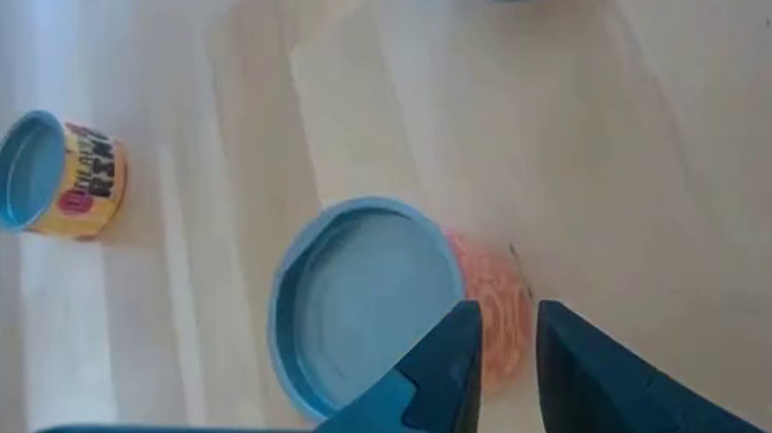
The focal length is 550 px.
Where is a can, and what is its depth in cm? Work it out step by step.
Location: (56, 176)
Edges: (38, 232), (77, 126)
Apparent span = √((77 - 38)² + (232 - 126)²) = 113 px
Real span ≈ 5.7 cm
Depth = focal length × real span / apparent span = 550 × 5.7 / 113 = 27.7 cm
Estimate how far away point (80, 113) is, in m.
0.326
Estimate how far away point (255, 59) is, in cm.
27.2
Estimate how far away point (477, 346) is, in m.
0.084
